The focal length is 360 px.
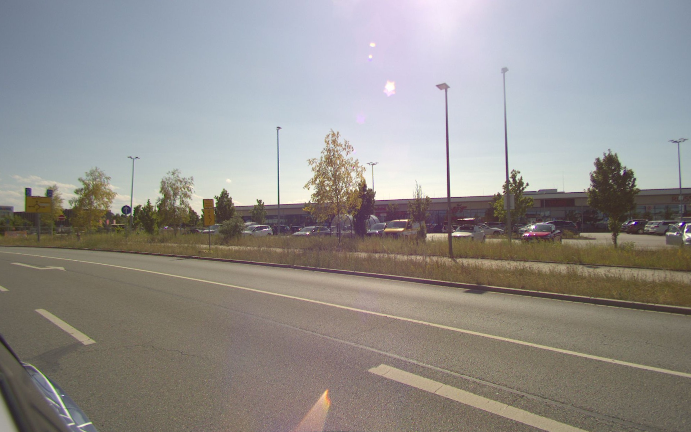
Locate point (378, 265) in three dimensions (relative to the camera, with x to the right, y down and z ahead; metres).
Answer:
(1.24, 1.59, 11.57)

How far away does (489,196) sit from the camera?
6317 cm

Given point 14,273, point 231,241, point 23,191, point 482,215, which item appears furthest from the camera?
point 482,215

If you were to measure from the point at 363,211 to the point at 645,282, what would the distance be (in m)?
19.3

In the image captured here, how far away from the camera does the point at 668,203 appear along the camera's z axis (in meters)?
57.8

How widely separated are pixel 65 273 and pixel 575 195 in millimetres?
67044

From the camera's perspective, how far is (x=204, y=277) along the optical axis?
34.8ft

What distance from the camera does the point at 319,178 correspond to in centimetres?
2314

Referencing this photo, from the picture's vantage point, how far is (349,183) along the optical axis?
72.2ft

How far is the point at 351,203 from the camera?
22.5m

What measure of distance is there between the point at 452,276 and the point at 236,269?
737cm

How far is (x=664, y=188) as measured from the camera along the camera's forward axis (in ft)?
179

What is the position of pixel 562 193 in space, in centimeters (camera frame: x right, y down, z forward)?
(3674, -342, 5936)

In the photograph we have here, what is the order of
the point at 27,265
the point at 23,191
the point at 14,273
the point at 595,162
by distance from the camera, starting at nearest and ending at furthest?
the point at 14,273
the point at 27,265
the point at 595,162
the point at 23,191

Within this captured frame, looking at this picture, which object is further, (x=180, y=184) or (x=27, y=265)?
(x=180, y=184)

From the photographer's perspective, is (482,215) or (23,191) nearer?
(23,191)

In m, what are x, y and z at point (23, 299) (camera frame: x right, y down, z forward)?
(-6.38, 1.66, 7.23)

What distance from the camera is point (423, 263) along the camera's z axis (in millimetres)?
12113

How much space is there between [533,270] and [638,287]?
235 cm

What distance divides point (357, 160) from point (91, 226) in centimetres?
3388

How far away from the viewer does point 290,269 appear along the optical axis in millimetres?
12914

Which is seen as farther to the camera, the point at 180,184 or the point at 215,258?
the point at 180,184

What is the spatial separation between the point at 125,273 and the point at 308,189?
12.0 metres
